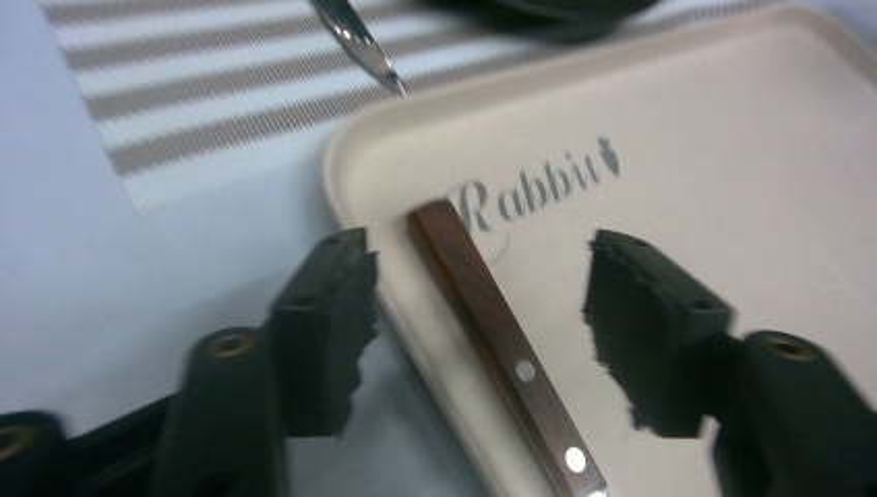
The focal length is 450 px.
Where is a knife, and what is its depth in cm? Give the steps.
Pixel: (437, 230)
Endpoints: (486, 365), (528, 342)
Apparent size = sqrt((528 - 486)**2 + (365 - 342)**2) = 48 px
Actual size ~ 1.5 cm
Distance = focal length * actual size / apparent size = 450 * 1.5 / 48 = 14.1 cm
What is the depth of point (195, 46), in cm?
16.8
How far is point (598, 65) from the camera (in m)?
0.217
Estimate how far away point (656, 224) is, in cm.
18.7
